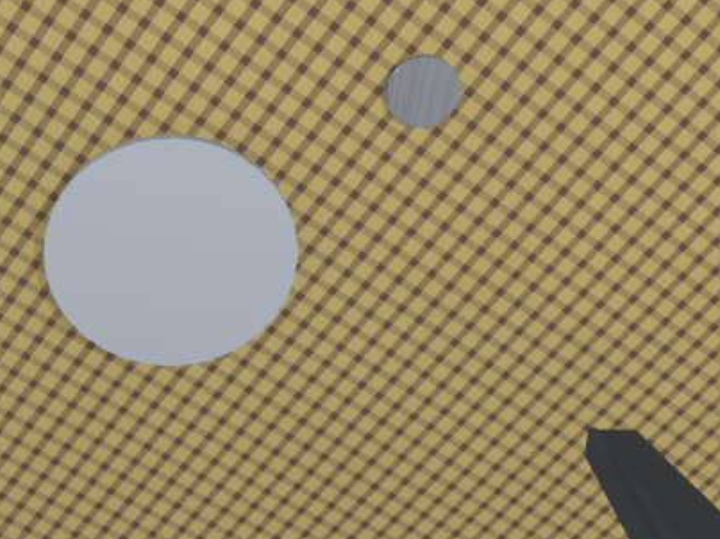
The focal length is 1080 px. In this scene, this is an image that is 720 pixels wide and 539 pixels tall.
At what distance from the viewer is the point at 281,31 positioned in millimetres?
354

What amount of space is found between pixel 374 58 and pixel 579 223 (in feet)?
0.332

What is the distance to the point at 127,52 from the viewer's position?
34.8cm

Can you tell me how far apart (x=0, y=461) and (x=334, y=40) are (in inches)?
8.23

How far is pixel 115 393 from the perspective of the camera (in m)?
0.407

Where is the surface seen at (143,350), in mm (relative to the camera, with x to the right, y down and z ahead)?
(-80, 30, 396)

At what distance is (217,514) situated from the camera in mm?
441

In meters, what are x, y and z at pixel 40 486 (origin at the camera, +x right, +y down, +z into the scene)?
(-0.127, 0.087, 0.421)

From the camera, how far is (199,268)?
1.261 feet

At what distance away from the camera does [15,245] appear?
0.373 m

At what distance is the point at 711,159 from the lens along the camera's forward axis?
1.322 ft

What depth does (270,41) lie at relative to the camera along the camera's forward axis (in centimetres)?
35.5
